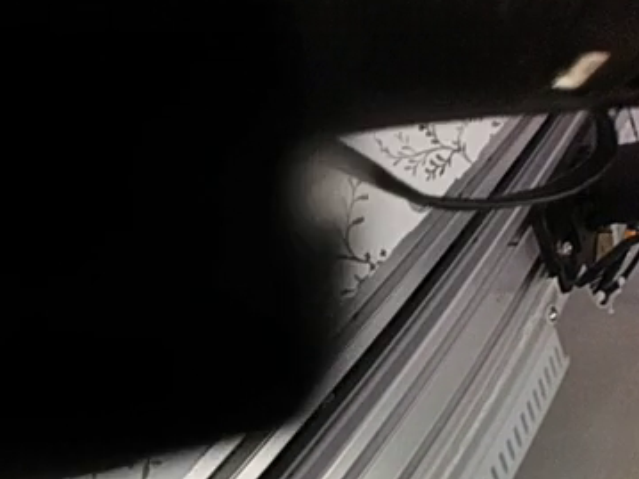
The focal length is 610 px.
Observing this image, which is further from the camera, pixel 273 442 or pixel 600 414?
pixel 600 414

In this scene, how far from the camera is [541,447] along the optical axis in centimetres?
37.5

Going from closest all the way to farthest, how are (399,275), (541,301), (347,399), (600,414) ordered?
1. (347,399)
2. (399,275)
3. (541,301)
4. (600,414)

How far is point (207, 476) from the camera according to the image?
0.202 metres

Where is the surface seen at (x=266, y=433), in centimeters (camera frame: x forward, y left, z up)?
(22.3, 2.0, -7.4)

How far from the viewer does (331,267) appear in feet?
0.835

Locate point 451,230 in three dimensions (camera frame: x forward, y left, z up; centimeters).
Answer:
(32.1, -7.1, 0.5)

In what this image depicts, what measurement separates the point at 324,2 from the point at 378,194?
244 mm

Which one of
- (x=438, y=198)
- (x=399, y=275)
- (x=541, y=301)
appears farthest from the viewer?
(x=541, y=301)

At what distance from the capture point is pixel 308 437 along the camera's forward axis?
0.236 meters

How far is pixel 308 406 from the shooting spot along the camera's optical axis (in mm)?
238

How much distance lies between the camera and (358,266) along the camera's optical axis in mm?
267

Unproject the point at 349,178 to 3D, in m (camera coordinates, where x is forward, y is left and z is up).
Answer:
(0.267, -0.013, 0.027)

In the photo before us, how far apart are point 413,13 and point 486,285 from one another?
31.5 centimetres

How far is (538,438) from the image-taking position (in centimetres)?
37.2

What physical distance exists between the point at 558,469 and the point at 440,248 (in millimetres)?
208

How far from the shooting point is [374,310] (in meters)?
0.271

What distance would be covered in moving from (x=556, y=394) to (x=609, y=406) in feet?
0.394

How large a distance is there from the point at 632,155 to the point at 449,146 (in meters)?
0.179

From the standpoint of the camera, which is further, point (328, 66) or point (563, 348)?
point (563, 348)

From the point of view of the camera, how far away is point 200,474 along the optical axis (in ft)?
0.652

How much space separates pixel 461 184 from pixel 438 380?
11.0cm
